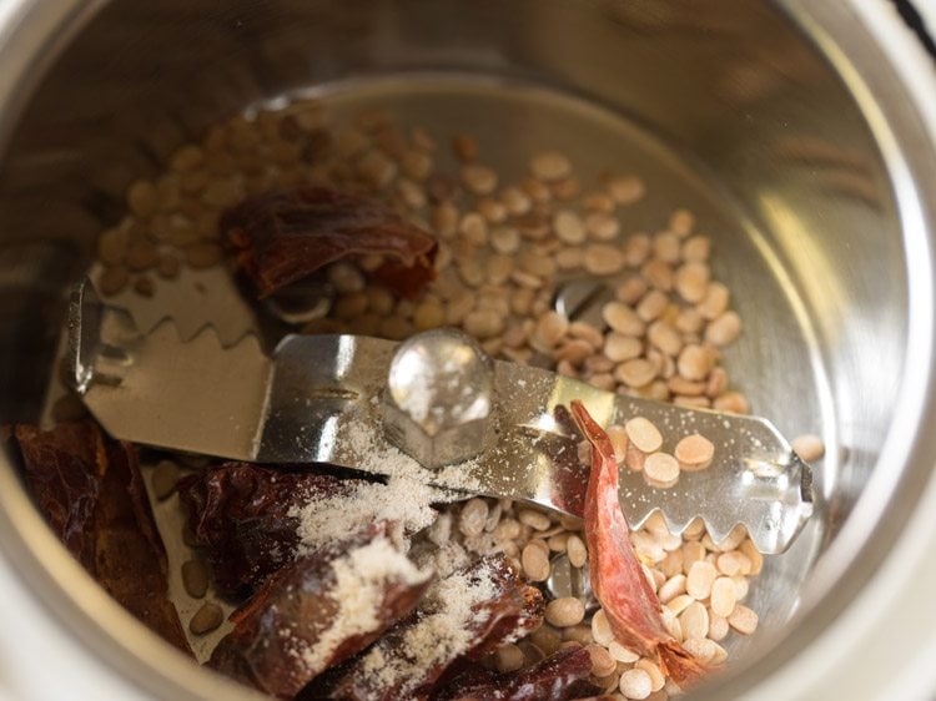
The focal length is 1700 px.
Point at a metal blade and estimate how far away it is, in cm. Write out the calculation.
Pixel: (352, 424)
Edges: (78, 369), (811, 494)
Span in the image = √((811 − 78)² + (494 − 369)²) = 744 px
True span ≈ 8.1 cm
Depth = focal length × true span / span in the image = 1700 × 8.1 / 744 = 18.5 cm
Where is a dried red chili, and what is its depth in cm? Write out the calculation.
Pixel: (624, 563)
Edges: (572, 403), (677, 682)
Span in the image = √((677 − 572)² + (682 − 403)²) = 298 px
True span ≈ 3.1 cm
Depth = focal length × true span / span in the image = 1700 × 3.1 / 298 = 17.7 cm
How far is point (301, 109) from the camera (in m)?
0.216
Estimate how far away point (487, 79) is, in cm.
21.9
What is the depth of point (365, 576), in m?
0.160
